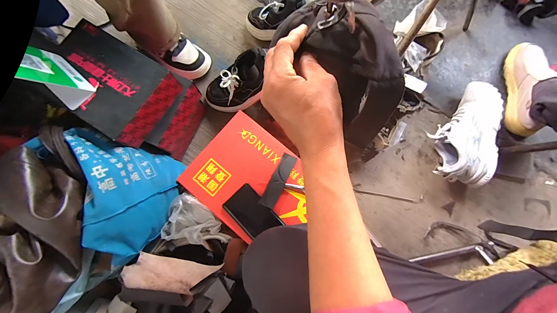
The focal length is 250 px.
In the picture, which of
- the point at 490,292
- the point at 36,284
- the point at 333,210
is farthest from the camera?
the point at 36,284

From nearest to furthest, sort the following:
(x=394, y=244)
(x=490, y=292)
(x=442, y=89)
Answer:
1. (x=490, y=292)
2. (x=394, y=244)
3. (x=442, y=89)

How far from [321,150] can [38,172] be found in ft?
1.494

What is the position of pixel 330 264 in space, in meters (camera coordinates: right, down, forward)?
(0.049, 0.102, 0.236)

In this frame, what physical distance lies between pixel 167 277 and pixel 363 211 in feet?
1.588

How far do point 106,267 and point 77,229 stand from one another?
3.77 inches

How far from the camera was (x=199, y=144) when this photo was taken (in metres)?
0.697

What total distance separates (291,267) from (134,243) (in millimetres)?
321

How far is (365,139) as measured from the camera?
13.67 inches

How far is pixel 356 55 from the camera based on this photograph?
0.274 meters

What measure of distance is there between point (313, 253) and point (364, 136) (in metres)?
0.174

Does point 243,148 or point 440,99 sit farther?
point 440,99

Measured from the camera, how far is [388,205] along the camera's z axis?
67.3 centimetres

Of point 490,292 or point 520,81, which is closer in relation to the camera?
point 490,292

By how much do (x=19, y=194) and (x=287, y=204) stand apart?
44.9cm

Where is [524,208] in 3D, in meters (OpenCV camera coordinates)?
(0.643, 0.137, 0.654)

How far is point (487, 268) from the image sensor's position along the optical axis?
0.409 meters

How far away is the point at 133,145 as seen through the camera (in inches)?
20.33

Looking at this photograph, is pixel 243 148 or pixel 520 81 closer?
pixel 243 148

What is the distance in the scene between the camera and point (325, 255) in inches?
9.42

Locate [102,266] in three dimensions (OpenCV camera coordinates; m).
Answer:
(-0.320, 0.201, 0.455)

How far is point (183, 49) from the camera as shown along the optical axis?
2.204ft

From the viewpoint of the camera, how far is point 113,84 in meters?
0.473
